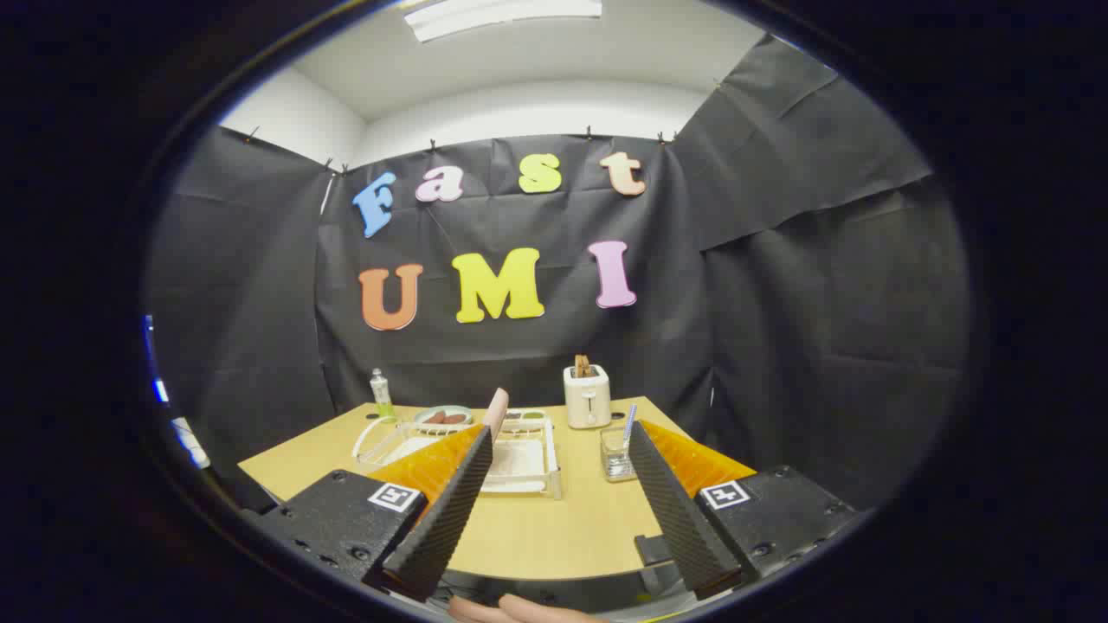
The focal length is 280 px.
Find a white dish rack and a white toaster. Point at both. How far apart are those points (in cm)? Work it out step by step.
White dish rack: pixel (519, 463), depth ~ 52.8 cm
White toaster: pixel (586, 396), depth ~ 71.3 cm
Difference in the image plane ~ 20.1 cm
Depth difference = 71.3 - 52.8 = 18.5 cm
Total distance = sqrt(difference in the image plane**2 + depth difference**2) = sqrt(20.1**2 + 18.5**2) = 27.3 cm
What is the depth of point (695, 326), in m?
1.11
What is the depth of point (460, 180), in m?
1.05
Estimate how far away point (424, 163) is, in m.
1.03
